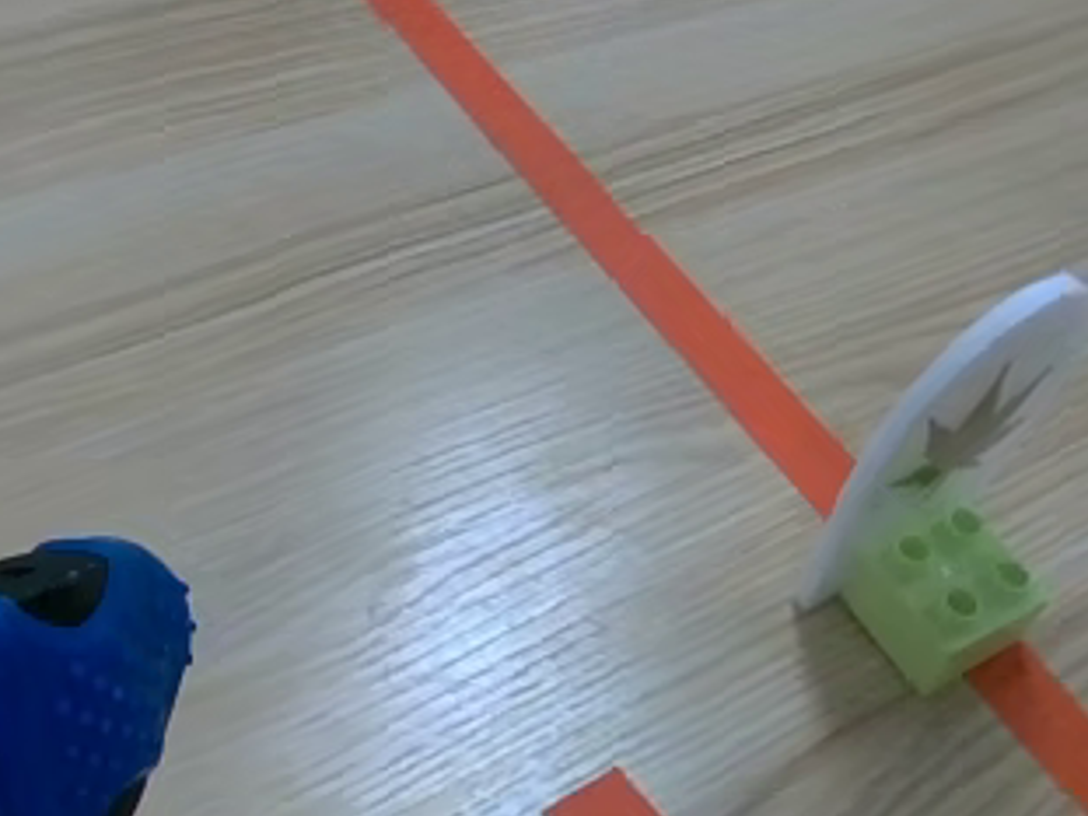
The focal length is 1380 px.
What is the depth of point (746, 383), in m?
0.365
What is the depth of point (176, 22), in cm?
43.4
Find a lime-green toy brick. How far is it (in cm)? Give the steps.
Pixel: (942, 593)
Edges: (873, 635), (993, 532)
Span in the image = √((993 - 873)² + (635 - 532)²) = 158 px
Real span ≈ 3.5 cm
Depth = focal length × real span / span in the image = 1380 × 3.5 / 158 = 30.6 cm
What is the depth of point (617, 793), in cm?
28.7
